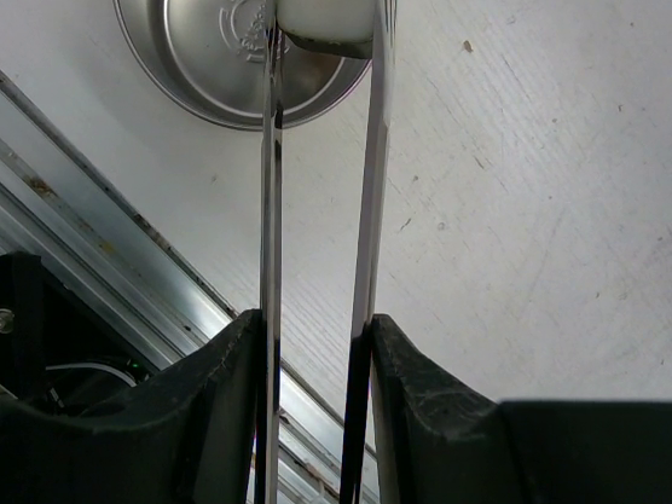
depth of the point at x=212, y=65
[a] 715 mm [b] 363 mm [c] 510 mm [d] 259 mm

d

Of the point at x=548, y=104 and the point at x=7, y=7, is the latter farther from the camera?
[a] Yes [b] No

b

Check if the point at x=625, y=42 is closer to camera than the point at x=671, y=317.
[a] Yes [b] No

a

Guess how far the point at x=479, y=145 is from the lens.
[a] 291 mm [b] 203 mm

a

